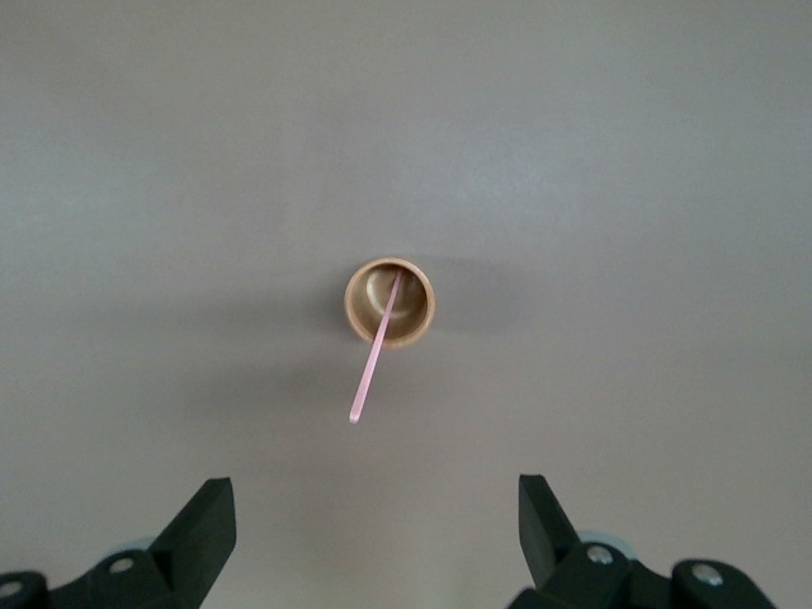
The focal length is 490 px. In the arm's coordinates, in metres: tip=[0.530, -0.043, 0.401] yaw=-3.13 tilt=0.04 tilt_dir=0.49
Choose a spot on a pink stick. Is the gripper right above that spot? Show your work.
Pink stick: at (385, 322)
Going straight down, the gripper lands at: (407, 317)
Offset right in the image ≈ -0.019 m
Offset up in the image ≈ 0.006 m
Image right, in the arm's axes = (cos(yaw), sin(yaw)) = (cos(-3.13), sin(-3.13)) = (-1.000, -0.012)
Image up, in the arm's axes = (-sin(yaw), cos(yaw)) = (0.012, -1.000)
Move = offset right × image right + offset up × image up = -0.019 × (-1.000, -0.012) + 0.006 × (0.012, -1.000) = (0.019, -0.006) m
Target = tip + move = (0.530, -0.043) + (0.019, -0.006) = (0.549, -0.049) m
Distance to move = √(0.019² + (-0.006)²) = 0.01992 m
Lined up (within 0.02 m)? 0.01992 < 0.02, so yes
